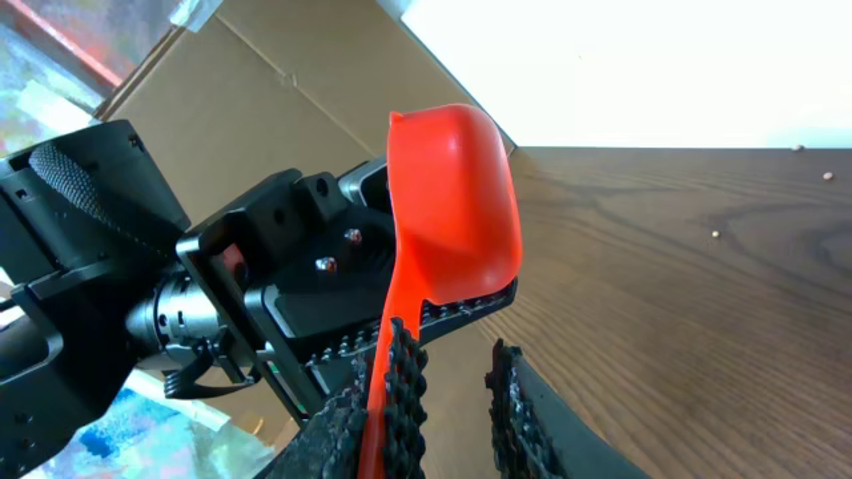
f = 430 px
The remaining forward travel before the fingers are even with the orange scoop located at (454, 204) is 4.1 cm.
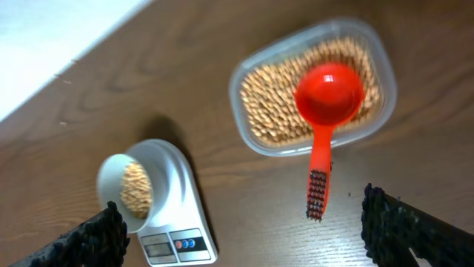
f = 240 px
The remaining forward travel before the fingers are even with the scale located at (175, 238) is 22.0 cm.
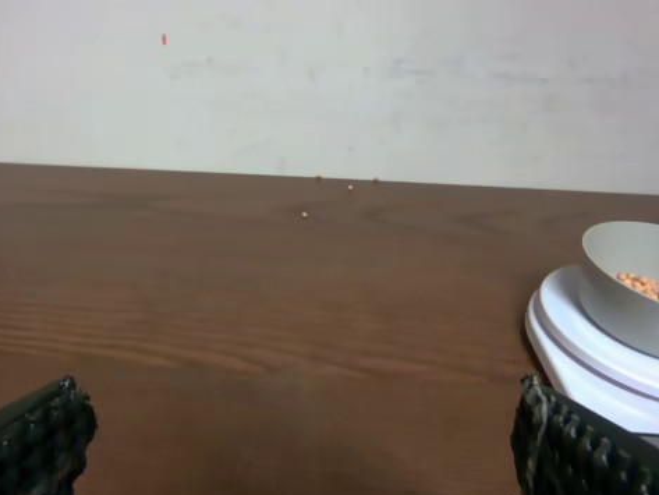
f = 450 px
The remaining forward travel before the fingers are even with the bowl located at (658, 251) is 23.6 cm.
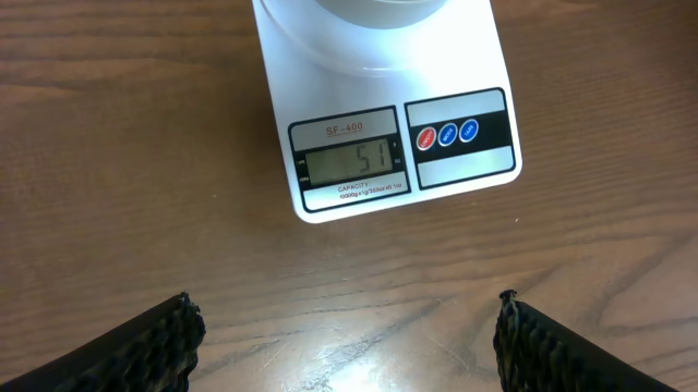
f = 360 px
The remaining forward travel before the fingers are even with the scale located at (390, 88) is 15.5 cm.
